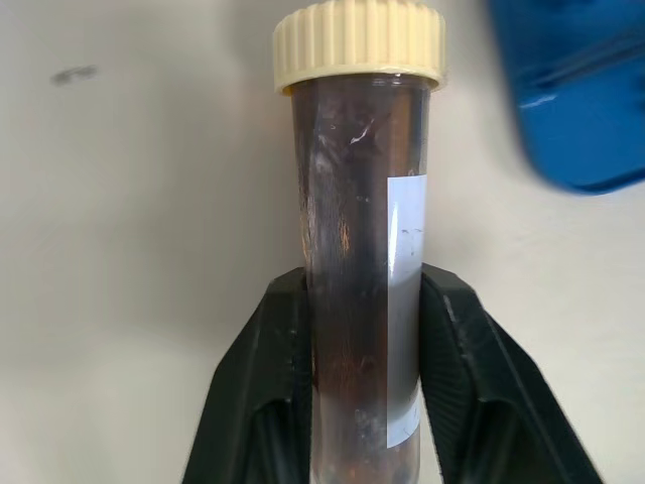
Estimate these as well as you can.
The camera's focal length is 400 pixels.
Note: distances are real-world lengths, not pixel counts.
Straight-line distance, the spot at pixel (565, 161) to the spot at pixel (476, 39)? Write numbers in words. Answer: four centimetres
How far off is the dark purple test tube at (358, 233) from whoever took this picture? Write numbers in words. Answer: seven centimetres
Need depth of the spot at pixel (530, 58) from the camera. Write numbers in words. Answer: nine centimetres
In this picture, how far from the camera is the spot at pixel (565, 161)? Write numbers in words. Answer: ten centimetres
